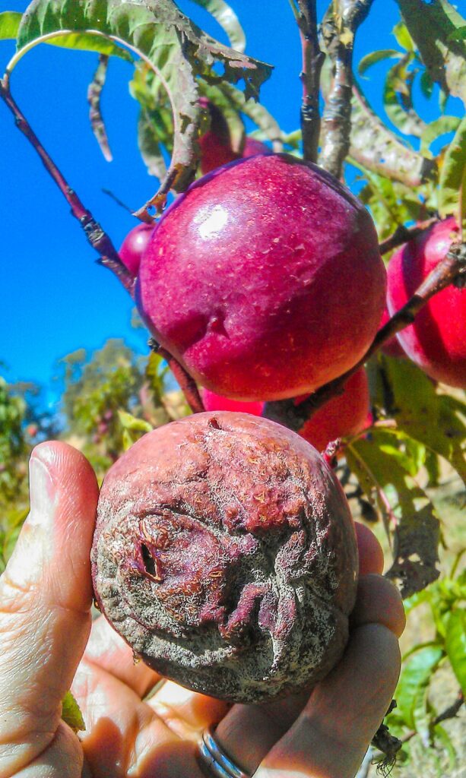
- pixel (62,463) or the sunlit leaf at (415,681) nearer to camera
- Pixel (62,463)
- Range to pixel (125,580) (meters)? No need to be exact.
- About 0.18 m
- camera to the serrated leaf at (399,512) distance pls
[meters] No need to be exact.
- About 0.26 m
- Can you estimate how far the serrated leaf at (399,512) is from the sunlit leaf at (415,681) (meters)? No need to be exact.
- About 0.13 m
